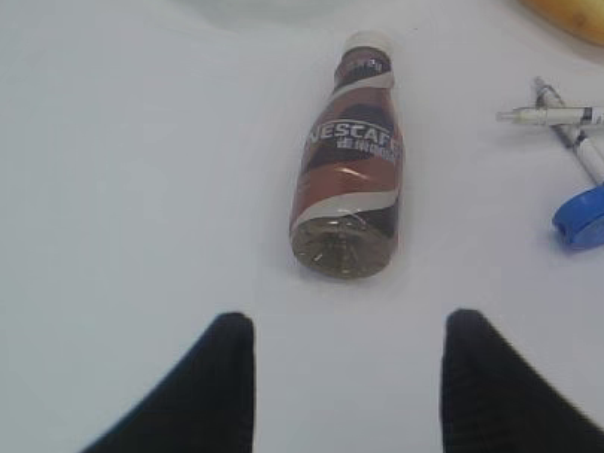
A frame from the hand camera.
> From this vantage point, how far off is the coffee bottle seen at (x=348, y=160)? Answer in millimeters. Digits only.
383
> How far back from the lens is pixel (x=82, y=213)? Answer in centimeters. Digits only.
43.7
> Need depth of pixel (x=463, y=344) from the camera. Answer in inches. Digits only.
4.1
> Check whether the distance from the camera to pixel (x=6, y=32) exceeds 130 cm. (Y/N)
N
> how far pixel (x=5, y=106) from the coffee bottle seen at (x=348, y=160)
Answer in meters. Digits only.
0.246
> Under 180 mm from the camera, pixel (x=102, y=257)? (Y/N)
N
